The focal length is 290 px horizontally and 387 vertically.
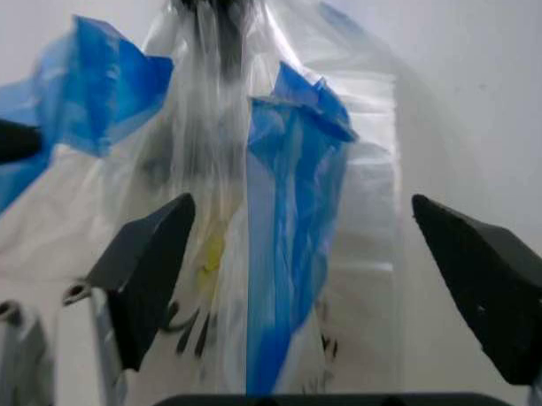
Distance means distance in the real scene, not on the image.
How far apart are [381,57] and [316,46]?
6.9cm

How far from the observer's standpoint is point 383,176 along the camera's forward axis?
0.216 m

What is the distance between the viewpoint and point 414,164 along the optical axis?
27.4cm

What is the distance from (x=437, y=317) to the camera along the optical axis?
0.294 meters

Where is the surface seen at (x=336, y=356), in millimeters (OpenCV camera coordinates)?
(61, 106, 265)

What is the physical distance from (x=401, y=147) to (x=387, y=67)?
0.189 ft

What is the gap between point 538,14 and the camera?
228 millimetres

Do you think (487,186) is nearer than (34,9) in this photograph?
Yes

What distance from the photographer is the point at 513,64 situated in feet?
0.782

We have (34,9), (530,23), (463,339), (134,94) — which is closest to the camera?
(134,94)

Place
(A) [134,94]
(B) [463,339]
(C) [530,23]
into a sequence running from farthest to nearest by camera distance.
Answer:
(B) [463,339] → (C) [530,23] → (A) [134,94]

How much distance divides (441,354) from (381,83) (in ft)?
0.737

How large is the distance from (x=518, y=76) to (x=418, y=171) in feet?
0.311

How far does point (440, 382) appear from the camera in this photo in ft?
1.003

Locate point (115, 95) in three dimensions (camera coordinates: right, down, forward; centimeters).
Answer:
(-8.4, -4.4, 15.6)

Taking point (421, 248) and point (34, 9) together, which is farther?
point (34, 9)

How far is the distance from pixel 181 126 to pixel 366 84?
19.2 cm

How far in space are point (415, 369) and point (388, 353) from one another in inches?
4.22

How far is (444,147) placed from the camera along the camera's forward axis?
0.868 ft

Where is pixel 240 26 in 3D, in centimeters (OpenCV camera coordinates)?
(-2.8, -12.2, 26.5)

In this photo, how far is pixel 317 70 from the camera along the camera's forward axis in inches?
9.34

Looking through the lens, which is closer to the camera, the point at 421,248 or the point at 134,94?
the point at 134,94

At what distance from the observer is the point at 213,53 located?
11.17 inches
